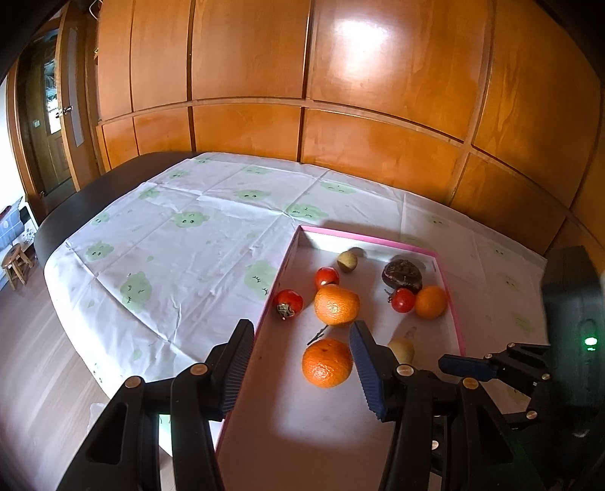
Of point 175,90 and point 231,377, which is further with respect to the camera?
point 175,90

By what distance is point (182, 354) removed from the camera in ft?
0.589

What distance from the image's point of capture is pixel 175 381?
0.066 m

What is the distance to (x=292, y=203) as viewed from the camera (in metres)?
0.379

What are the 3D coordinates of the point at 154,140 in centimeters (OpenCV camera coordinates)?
(-56.0, -46.8, 66.5)

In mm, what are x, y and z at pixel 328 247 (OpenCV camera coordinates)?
(35, -19, 293)

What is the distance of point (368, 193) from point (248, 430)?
43.6 centimetres

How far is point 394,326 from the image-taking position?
0.218 meters

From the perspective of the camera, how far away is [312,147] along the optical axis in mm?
519

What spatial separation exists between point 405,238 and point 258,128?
0.460 m

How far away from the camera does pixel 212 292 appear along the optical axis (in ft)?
0.782

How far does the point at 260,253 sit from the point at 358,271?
12.3 cm

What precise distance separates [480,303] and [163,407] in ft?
1.170

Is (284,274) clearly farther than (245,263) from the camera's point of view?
No

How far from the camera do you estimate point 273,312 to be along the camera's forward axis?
209mm

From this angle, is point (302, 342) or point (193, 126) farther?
point (193, 126)

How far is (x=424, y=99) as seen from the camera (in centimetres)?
34.2

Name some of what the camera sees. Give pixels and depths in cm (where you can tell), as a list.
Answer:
- table (76,203)
- cloth (182,242): 29.6 cm
- wall (340,94): 40.8 cm
